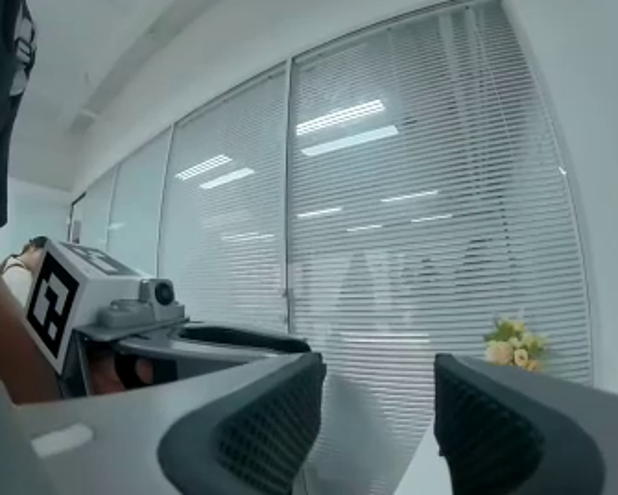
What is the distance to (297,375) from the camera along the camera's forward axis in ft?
0.295

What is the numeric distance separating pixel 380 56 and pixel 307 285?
109.6cm

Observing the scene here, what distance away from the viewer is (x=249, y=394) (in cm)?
7.4

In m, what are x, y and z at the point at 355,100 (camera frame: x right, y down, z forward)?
(0.187, -0.661, 1.143)

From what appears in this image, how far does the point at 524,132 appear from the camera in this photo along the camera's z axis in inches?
28.47

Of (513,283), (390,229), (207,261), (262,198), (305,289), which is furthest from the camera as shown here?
(207,261)

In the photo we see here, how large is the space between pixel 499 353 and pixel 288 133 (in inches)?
50.21

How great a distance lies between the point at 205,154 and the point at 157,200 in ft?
2.017

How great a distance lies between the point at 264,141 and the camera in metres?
1.438

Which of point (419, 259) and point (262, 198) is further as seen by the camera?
point (262, 198)

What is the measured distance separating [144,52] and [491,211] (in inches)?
139.28

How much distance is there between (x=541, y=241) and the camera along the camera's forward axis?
68.2 cm

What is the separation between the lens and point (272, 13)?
1566 mm

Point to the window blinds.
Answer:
[379,224]

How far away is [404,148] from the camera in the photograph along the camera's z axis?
987 mm

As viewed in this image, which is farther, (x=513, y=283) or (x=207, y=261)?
(x=207, y=261)

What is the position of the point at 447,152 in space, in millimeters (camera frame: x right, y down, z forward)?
(494, -346, 887)

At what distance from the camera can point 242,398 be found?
0.236ft
